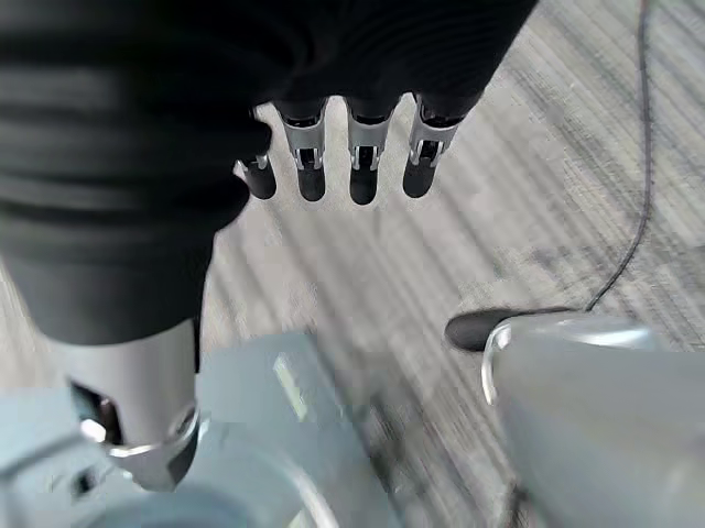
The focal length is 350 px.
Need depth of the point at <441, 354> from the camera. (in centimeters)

57.1 cm from the camera.

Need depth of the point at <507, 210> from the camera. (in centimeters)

54.9 cm from the camera.

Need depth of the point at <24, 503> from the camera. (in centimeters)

22.0 cm from the camera.

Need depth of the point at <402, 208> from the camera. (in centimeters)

60.1 cm from the camera.

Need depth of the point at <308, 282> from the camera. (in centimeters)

66.4 cm from the camera.

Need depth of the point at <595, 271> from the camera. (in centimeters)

50.9 cm from the camera.

